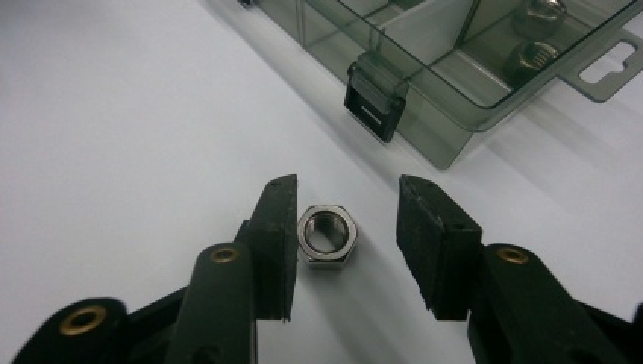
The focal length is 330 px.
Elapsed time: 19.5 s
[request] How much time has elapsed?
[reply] The elapsed time is 19.5 seconds.
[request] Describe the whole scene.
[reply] A silver hex nut sits on a plain white surface between the two black fingers of a gripper. Behind it is a translucent grey plastic case with compartments and a black latch, with some metal hardware inside.
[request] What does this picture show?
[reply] It shows a black two-fingered gripper around a metal hex nut on a white surface, with a see-through compartment case nearby.
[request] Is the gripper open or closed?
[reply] It is open.
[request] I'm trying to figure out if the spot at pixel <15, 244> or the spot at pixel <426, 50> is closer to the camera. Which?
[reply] The spot at pixel <15, 244>
